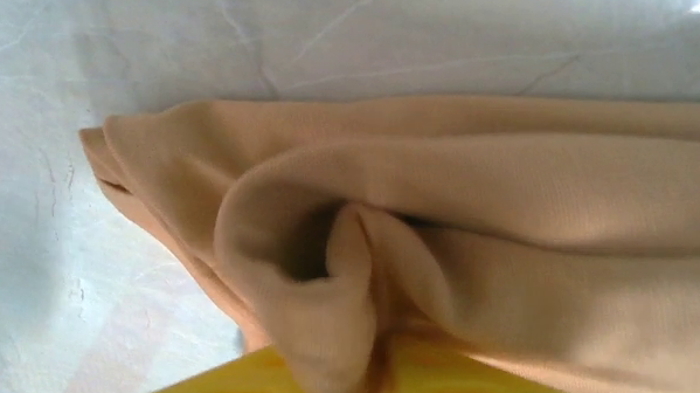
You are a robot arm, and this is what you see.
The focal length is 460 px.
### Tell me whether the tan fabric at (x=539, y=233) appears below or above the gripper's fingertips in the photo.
above

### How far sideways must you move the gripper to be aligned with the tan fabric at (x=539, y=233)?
right: 33 millimetres

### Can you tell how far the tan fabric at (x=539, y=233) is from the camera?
~81 millimetres

